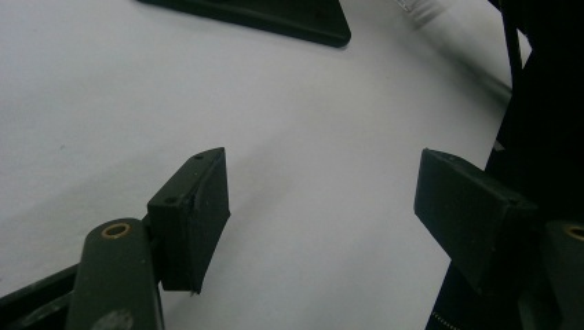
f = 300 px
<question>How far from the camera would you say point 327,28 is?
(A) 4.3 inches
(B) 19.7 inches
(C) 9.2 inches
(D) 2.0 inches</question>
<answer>(C)</answer>
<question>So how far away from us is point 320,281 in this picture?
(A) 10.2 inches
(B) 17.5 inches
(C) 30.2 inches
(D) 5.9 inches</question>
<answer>(D)</answer>
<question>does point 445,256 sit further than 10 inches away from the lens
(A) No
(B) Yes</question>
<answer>(A)</answer>
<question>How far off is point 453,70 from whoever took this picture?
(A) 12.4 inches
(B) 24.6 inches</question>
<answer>(A)</answer>
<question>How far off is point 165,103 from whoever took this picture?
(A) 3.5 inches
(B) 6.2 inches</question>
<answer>(B)</answer>
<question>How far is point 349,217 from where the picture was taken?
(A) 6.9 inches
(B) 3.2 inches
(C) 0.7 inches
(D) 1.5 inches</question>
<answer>(A)</answer>
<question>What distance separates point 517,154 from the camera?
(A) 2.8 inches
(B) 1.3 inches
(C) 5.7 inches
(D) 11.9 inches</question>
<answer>(D)</answer>
